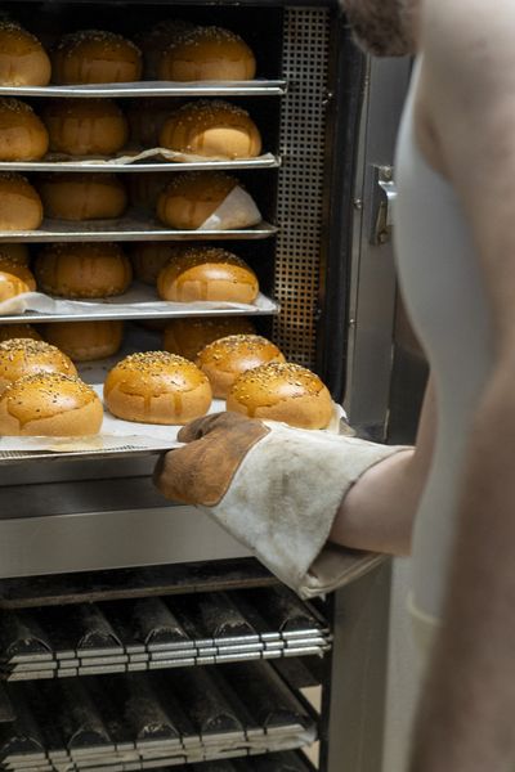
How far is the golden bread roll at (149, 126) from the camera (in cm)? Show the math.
Edges: (127, 110), (176, 110)
Actual size ~ 10.4 cm
Size in pixels = 176 - 127 = 49 px
Focal length ~ 1280 px
Distance from the camera = focal length * actual size / size in pixels = 1280 * 10.4 / 49 = 271.7 cm
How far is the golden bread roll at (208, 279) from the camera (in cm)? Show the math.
Edges: (157, 278), (258, 281)
Actual size ~ 20.6 cm
Size in pixels = sqrt((258 - 157)**2 + (281 - 278)**2) = 101 px
Distance from the camera = focal length * actual size / size in pixels = 1280 * 20.6 / 101 = 261.1 cm
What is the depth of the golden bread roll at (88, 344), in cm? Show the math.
Edges: (43, 335), (123, 332)
Actual size ~ 16.9 cm
Size in pixels = sqrt((123 - 43)**2 + (335 - 332)**2) = 80 px
Distance from the camera = focal length * actual size / size in pixels = 1280 * 16.9 / 80 = 270.4 cm
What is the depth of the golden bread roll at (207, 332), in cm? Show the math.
Edges: (163, 336), (254, 332)
Actual size ~ 19.5 cm
Size in pixels = sqrt((254 - 163)**2 + (336 - 332)**2) = 91 px
Distance from the camera = focal length * actual size / size in pixels = 1280 * 19.5 / 91 = 274.3 cm
